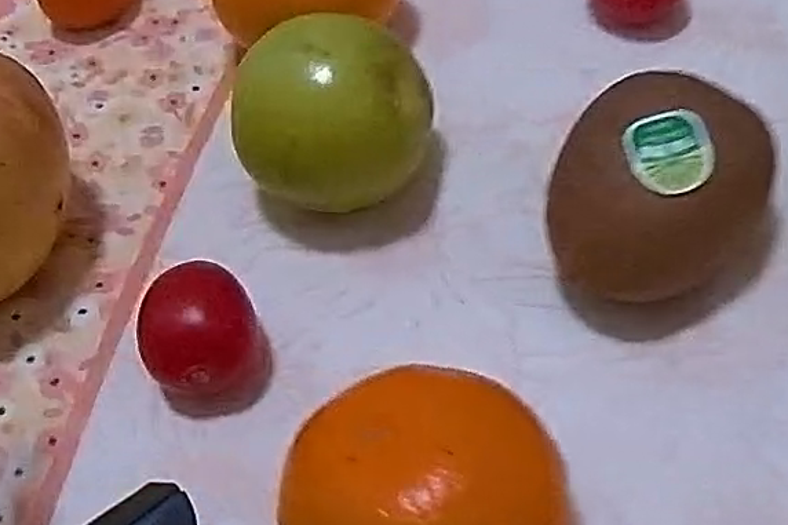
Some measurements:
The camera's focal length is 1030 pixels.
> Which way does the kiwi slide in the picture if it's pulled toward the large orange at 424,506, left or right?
left
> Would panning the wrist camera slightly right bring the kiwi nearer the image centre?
yes
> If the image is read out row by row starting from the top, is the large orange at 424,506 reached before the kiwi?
no
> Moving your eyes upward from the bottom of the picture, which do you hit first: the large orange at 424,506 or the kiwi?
the large orange
